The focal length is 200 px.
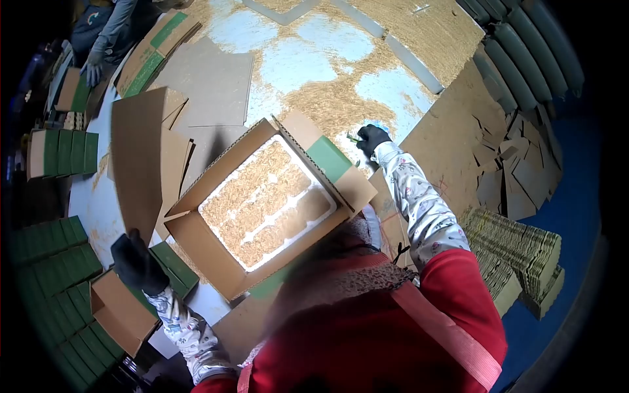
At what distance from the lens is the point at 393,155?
0.420 m

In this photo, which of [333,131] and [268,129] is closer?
[268,129]

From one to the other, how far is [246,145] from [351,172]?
23.5 centimetres

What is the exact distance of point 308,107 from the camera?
1.668ft

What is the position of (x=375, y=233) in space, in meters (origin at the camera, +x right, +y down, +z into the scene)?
(0.189, 0.120, 0.533)

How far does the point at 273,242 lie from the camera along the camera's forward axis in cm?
38.9

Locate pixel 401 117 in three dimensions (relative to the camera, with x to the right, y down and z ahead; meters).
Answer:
(0.275, -0.218, 0.524)

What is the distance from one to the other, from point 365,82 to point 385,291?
0.544m

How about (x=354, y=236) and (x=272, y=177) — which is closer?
(x=272, y=177)

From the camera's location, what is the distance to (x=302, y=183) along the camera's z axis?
375 millimetres

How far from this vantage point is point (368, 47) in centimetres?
50.5

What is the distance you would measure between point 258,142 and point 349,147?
0.267 m

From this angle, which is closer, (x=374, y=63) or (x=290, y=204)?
(x=290, y=204)

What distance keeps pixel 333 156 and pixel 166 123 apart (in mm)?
541

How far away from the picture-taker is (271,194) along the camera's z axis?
380 millimetres

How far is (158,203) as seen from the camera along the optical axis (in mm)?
315

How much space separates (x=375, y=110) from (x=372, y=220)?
0.325 metres

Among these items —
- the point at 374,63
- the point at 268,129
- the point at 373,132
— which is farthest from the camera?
the point at 374,63

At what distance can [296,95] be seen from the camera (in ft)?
1.706

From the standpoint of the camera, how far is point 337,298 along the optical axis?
21.4 cm

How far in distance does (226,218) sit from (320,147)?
25.8 centimetres

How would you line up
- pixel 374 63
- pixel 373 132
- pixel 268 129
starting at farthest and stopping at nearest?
pixel 374 63
pixel 373 132
pixel 268 129

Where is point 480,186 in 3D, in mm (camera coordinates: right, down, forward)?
(1469, -39, 1247)
